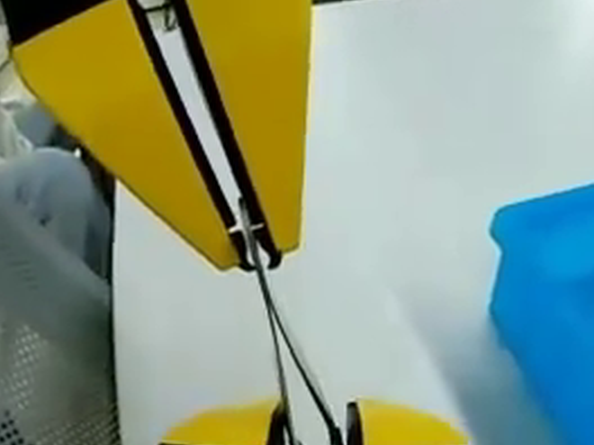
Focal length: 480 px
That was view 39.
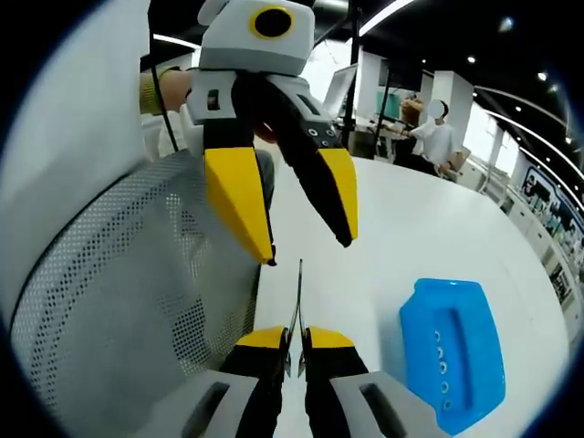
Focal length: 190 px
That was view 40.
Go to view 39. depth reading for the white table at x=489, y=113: 34 cm
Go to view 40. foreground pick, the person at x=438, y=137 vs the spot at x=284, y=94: the spot at x=284, y=94
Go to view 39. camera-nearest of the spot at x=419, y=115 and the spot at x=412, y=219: the spot at x=412, y=219
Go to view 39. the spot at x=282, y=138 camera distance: 7 cm
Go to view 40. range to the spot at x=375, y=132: 165 cm
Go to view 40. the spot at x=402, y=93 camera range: 124 cm
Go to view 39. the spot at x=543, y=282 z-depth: 14 cm
